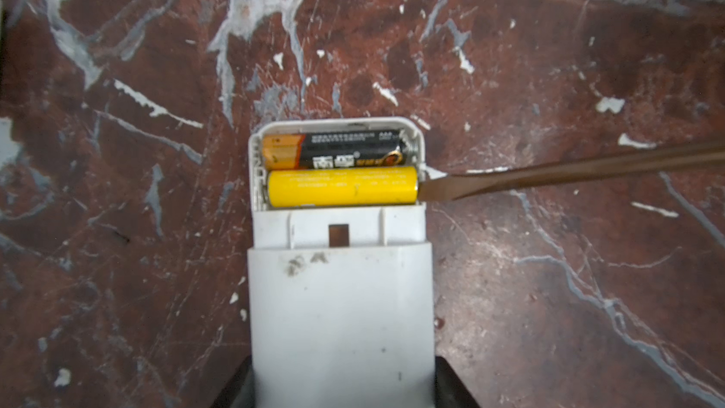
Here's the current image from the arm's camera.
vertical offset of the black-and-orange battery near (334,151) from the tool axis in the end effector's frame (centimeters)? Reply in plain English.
The up/down move of the end effector in its own frame that lines it up with the black-and-orange battery near (334,151) is 6.4 centimeters up.
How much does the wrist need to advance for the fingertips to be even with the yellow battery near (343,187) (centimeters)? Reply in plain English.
In the gripper's forward direction, the gap from the tips to the yellow battery near (343,187) measures 1.6 centimeters.
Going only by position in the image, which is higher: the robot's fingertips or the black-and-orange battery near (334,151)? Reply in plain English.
In the image, the black-and-orange battery near (334,151) appears higher than the robot's fingertips.
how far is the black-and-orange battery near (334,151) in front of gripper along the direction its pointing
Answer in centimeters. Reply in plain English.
Measured along the approach axis, the fingertips are short of the black-and-orange battery near (334,151) by 2.2 centimeters.
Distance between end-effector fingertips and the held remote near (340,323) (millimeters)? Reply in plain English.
The held remote near (340,323) is located 25 millimeters from the end effector's fingertips.
